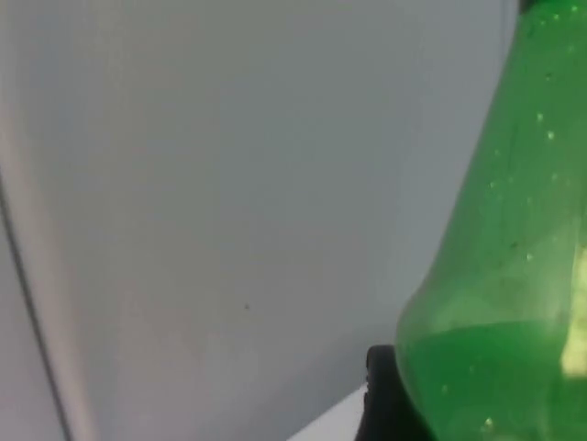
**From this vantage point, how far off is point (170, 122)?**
about 0.263 metres

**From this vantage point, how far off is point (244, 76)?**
about 0.286 metres

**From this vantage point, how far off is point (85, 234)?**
about 0.247 metres

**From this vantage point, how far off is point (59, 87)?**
about 0.226 metres

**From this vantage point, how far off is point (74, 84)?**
about 0.230 metres

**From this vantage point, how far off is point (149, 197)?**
about 0.265 metres

